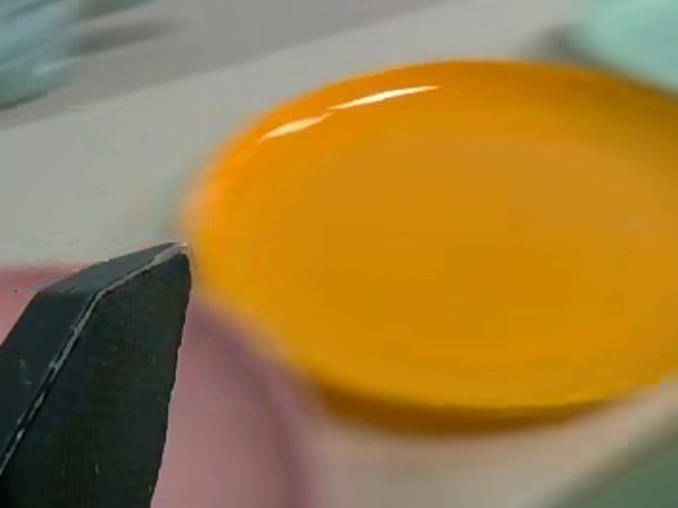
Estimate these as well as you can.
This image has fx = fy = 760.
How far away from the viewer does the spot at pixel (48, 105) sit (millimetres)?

393 millimetres

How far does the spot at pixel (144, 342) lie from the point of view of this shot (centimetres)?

8.6 centimetres

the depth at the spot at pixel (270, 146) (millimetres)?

302 millimetres

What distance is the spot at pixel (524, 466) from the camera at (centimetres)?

18.9 centimetres

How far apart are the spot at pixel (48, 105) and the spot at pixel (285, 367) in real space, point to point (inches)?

10.2 inches

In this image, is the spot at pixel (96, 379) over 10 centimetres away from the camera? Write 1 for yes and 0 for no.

0

